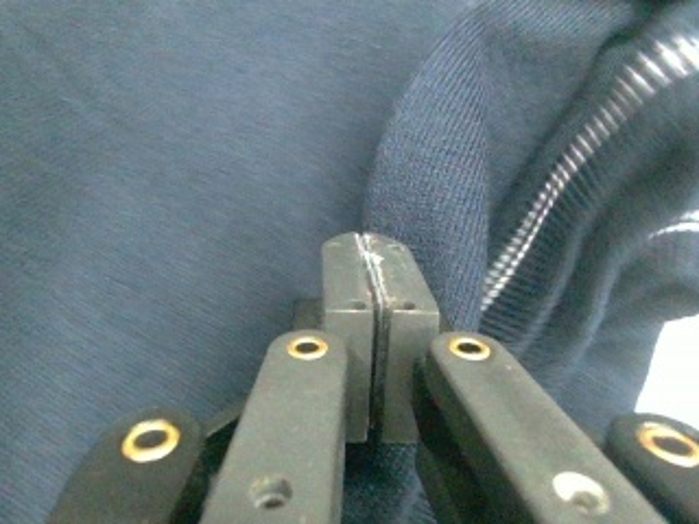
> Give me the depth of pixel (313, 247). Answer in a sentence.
Pixel (313, 247) lies at roughly 0.132 m from the camera.
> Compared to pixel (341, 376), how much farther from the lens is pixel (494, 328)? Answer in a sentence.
Relative to pixel (341, 376), pixel (494, 328) is further back by 0.066 m.
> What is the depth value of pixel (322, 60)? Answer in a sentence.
The camera is separated from pixel (322, 60) by 0.172 m.
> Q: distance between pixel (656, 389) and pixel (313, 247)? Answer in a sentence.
The direct distance between pixel (656, 389) and pixel (313, 247) works out to 0.114 m.
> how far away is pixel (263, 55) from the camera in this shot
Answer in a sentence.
The range from the camera to pixel (263, 55) is 0.168 m.
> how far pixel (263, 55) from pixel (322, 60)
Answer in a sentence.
The vector from pixel (263, 55) to pixel (322, 60) has a length of 0.021 m.
